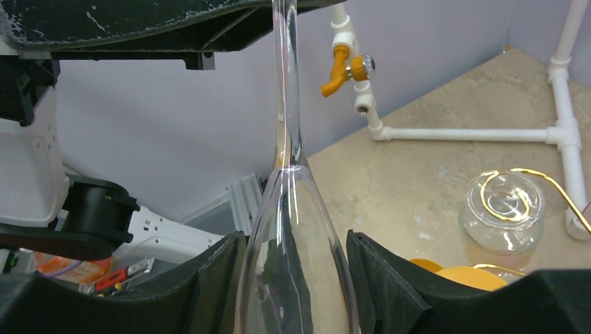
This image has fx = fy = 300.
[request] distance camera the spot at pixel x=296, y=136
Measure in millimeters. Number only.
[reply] 113
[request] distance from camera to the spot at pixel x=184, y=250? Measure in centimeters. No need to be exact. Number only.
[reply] 45
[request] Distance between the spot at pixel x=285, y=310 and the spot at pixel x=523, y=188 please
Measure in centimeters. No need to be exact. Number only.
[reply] 23
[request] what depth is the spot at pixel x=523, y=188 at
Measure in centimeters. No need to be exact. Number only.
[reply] 24
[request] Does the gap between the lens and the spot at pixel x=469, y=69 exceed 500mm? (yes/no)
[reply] Yes
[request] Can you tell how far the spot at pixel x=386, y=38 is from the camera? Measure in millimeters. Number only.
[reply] 653
